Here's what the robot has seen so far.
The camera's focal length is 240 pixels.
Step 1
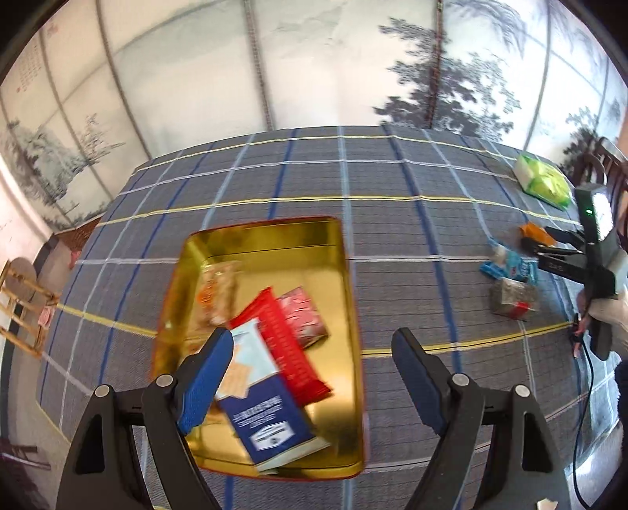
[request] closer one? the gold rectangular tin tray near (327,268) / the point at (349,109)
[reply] the gold rectangular tin tray near (327,268)
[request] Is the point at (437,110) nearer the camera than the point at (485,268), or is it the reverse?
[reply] the point at (485,268)
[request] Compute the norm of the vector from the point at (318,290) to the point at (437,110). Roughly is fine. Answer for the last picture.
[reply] around 68 cm
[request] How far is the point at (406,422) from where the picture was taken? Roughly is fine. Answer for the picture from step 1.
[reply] around 17 cm
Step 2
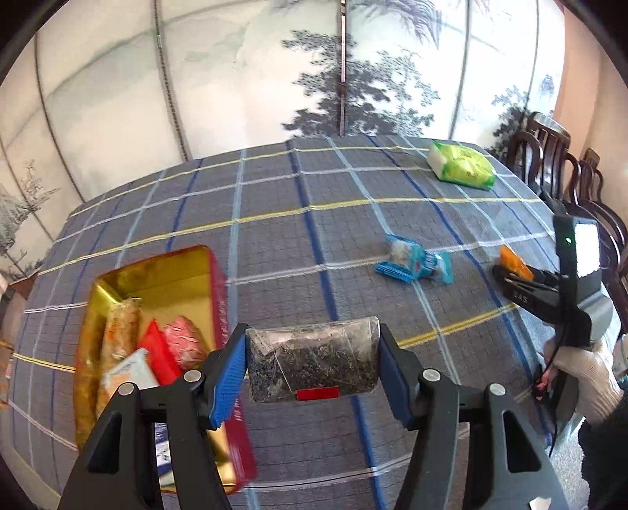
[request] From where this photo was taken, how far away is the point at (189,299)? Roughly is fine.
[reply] around 25 cm
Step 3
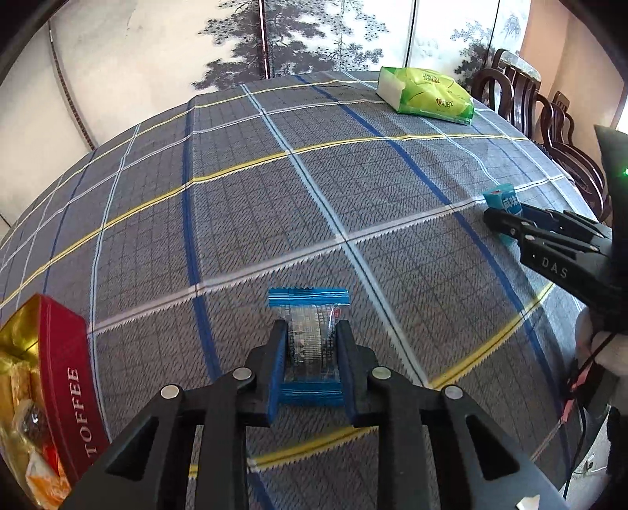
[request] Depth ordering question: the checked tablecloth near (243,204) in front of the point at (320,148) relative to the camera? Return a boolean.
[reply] true
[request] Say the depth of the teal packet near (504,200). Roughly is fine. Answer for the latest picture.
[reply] around 15 cm
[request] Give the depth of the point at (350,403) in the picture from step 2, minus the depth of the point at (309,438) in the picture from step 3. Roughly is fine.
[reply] 8 cm
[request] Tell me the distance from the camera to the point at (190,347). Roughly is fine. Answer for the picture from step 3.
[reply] around 12 cm
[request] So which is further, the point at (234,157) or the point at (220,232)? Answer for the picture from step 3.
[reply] the point at (234,157)
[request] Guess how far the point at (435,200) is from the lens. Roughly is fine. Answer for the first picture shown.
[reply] around 32 cm
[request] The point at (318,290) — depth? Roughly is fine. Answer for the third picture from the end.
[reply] around 25 cm
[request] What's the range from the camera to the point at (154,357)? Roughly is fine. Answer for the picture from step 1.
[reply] around 17 cm
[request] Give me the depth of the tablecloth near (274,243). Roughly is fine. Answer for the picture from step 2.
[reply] around 31 cm
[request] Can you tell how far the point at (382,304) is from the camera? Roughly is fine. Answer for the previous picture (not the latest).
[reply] around 25 cm
